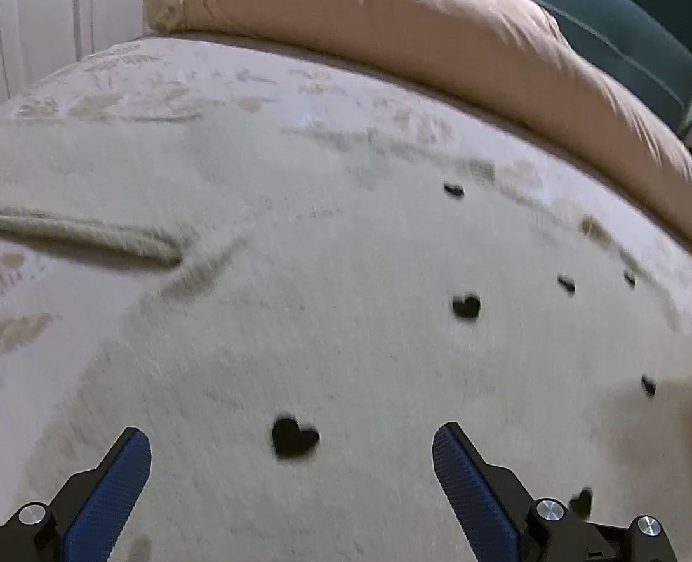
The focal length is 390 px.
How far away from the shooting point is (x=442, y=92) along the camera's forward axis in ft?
1.97

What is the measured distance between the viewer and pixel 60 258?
18.1cm

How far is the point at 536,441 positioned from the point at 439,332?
0.09m

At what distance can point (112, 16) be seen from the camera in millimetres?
992

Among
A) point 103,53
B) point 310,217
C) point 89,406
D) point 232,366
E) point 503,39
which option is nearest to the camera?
point 89,406

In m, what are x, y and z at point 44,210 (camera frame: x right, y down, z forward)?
(-0.197, -0.054, 0.202)

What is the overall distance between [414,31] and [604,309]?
0.49 metres

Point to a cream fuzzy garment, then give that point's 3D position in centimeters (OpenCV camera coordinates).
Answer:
[293,281], at (-2.9, 0.0, 21.7)

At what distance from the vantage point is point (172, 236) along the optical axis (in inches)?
8.45

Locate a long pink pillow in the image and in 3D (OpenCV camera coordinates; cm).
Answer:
(388, 21), at (8.1, -41.6, 52.7)

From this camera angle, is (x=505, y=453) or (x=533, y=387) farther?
(x=533, y=387)

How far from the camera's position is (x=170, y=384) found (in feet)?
0.51

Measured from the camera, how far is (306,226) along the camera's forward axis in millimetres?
253

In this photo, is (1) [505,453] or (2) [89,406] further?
(1) [505,453]

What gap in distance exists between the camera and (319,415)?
165 mm

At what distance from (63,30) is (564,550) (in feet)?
4.84

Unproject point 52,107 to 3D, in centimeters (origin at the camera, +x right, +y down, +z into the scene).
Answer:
(-30.0, -19.9, 30.0)

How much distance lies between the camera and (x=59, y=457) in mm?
114

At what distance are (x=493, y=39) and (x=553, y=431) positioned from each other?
0.59 meters
